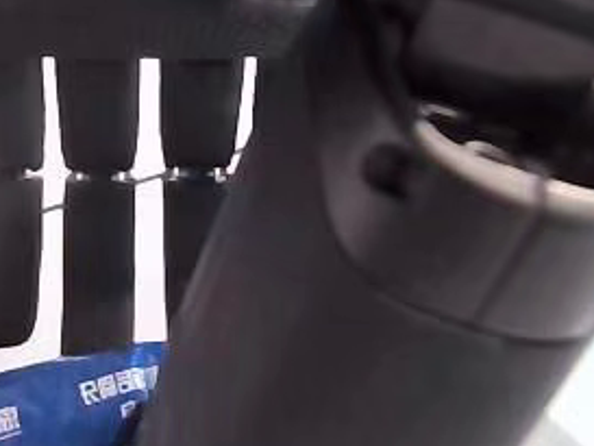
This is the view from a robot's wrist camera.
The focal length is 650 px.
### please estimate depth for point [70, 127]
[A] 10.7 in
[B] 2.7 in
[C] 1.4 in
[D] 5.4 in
D

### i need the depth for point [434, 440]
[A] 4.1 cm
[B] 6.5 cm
B

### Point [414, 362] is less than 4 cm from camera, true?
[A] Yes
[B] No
B

